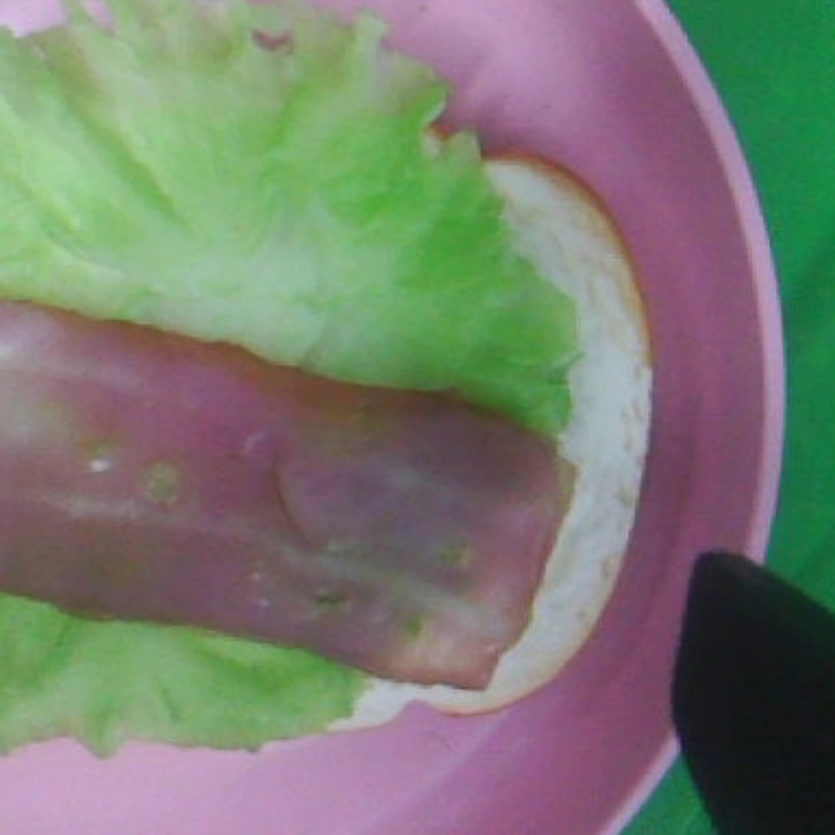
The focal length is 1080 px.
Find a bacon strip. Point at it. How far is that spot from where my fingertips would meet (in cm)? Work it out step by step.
Where the fingertips would meet: at (313, 631), depth ≈ 12.0 cm
Bacon strip: at (101, 468), depth ≈ 15.4 cm
Forward = object depth - fingertip depth = 15.4 - 12.0 = 3.4 cm
Right of the fingertips ≈ -3.0 cm
Down from the fingertips ≈ -1.4 cm
Total distance = √(forward² + right² + down²) = √(3.4² + (-3.0)² + (-1.4)²) = 4.7 cm
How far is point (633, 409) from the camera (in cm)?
17.4
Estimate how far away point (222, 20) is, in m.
0.155
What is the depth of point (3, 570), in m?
0.155
